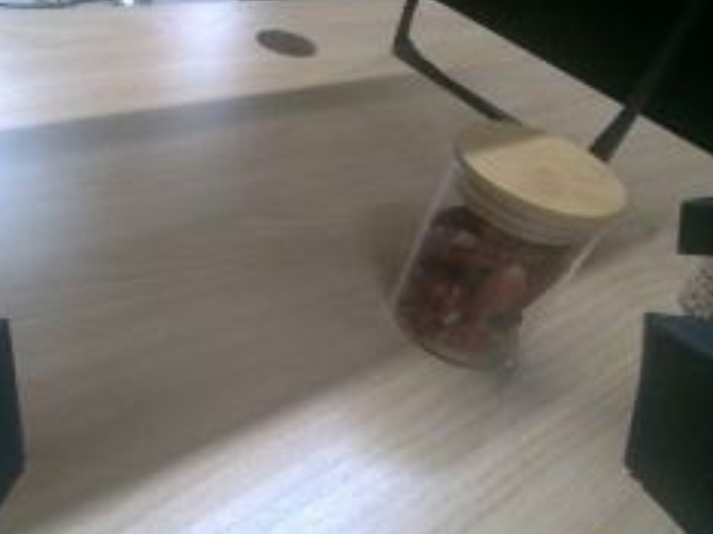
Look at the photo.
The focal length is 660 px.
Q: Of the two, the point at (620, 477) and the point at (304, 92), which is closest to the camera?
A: the point at (620, 477)
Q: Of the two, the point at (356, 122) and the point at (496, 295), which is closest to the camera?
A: the point at (496, 295)
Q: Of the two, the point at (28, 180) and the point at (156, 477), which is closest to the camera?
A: the point at (156, 477)
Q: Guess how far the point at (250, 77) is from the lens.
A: roughly 17.1 inches
